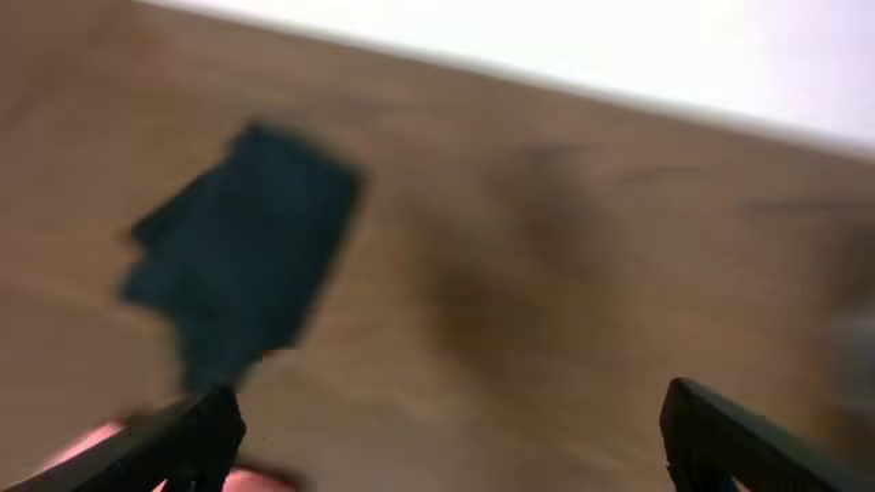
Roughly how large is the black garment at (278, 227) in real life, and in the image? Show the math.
Physical size ≈ 17.7 cm
Edges: (171, 320), (347, 168)
Apparent size = sqrt((347 - 171)^2 + (320 - 168)^2) = 233 px
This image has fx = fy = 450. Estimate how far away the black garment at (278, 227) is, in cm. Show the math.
Depth = focal length * physical size / apparent size = 450 * 17.7 / 233 = 34.2 cm
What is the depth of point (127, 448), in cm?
6.4
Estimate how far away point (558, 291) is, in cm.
35.5
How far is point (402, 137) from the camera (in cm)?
42.7
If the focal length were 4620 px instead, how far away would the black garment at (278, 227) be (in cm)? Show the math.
Depth = focal length * physical size / apparent size = 4620 * 17.7 / 233 = 351.0 cm
